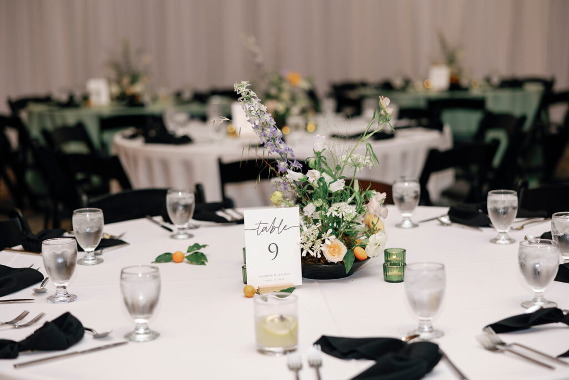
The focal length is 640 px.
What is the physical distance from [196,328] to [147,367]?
19 cm

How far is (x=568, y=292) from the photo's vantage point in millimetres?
1447

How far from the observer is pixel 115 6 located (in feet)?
34.1

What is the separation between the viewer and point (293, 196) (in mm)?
1694

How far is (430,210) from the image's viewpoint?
2371mm

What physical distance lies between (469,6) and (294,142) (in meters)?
8.07

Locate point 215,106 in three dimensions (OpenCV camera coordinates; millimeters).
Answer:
(-445, -540, 4125)

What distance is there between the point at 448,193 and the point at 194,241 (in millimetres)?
2492

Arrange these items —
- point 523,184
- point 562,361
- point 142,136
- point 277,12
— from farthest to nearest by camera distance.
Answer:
point 277,12, point 142,136, point 523,184, point 562,361

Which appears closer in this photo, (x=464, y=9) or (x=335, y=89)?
(x=335, y=89)

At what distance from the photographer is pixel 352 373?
108 centimetres

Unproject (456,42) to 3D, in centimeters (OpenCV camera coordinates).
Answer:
(289, -248, 1070)

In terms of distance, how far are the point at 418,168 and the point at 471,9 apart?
25.4 feet

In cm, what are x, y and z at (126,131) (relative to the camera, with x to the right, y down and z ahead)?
(-116, -44, 471)

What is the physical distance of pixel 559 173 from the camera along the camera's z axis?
7.29 m

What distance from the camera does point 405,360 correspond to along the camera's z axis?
3.45 ft

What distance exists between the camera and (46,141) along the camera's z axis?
16.3 feet

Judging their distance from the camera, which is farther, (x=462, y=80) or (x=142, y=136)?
(x=462, y=80)

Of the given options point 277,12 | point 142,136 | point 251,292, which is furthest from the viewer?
point 277,12

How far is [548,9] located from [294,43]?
437 cm

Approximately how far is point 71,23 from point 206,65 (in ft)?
7.49

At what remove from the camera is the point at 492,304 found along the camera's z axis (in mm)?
1381
